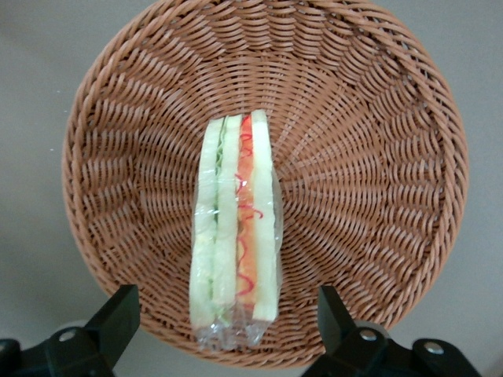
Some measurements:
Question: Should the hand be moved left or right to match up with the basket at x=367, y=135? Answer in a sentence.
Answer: That's right.

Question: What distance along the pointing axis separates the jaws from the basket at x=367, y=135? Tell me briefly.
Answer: Roughly 96 millimetres.

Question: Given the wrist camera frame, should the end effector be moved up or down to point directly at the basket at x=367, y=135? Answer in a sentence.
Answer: Head up to aim at the basket at x=367, y=135.

